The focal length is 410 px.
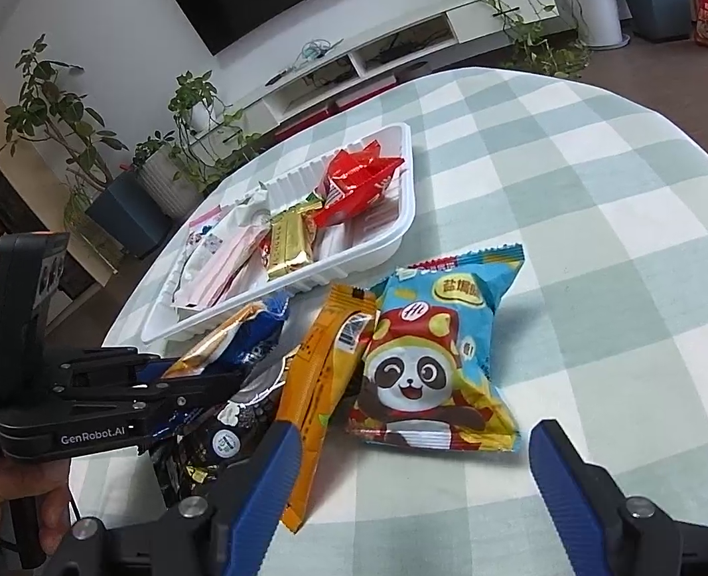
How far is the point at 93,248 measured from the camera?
2823mm

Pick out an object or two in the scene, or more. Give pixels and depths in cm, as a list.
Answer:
- blue panda bag (435, 359): 15.3 cm

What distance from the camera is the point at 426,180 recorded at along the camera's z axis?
33.5 cm

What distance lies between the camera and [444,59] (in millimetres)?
2036

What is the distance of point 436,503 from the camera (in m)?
0.150

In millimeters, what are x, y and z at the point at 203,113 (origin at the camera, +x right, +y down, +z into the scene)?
(-910, -1022, 2134)

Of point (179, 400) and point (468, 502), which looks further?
point (179, 400)

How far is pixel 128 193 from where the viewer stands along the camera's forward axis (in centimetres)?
237.6

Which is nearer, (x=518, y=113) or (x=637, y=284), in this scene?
(x=637, y=284)

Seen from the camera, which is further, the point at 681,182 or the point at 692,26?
the point at 692,26

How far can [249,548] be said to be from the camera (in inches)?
2.52

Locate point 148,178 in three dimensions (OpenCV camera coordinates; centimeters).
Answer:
(-130.6, -69.8, 227.6)

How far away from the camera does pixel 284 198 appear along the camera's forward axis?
0.441m

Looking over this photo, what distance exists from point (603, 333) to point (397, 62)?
2.137 m

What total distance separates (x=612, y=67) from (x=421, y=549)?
6.872ft

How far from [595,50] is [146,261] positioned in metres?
3.084

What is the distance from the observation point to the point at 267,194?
0.412m

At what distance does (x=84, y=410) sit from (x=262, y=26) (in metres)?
2.472
